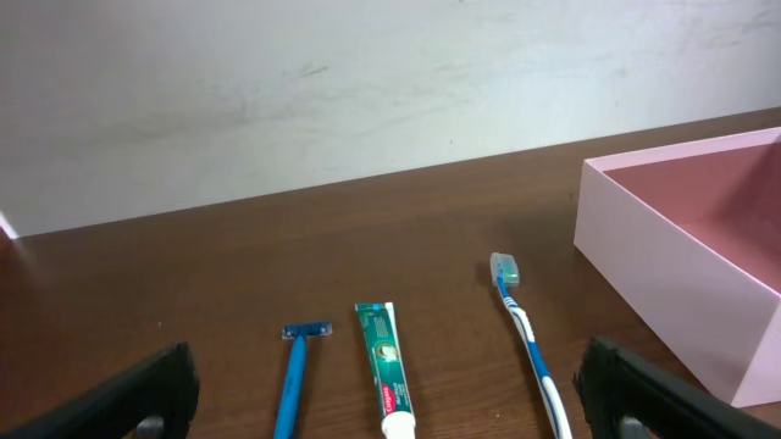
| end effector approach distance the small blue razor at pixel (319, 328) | 0.198 m. |
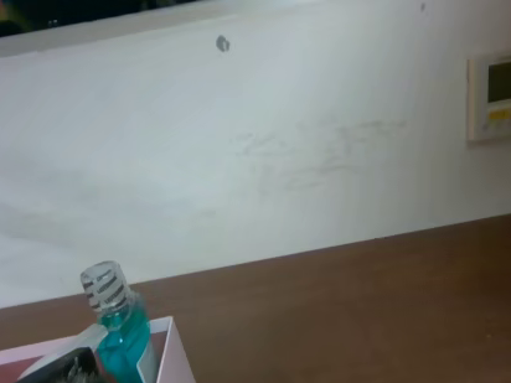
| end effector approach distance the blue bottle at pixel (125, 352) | 0.176 m. |
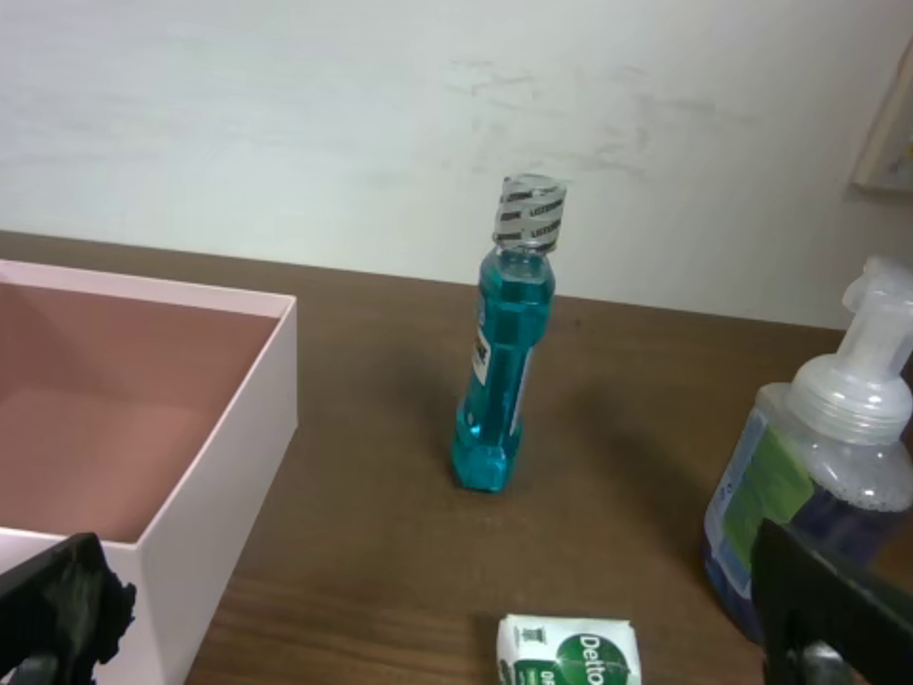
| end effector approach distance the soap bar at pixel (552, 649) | 0.097 m. |
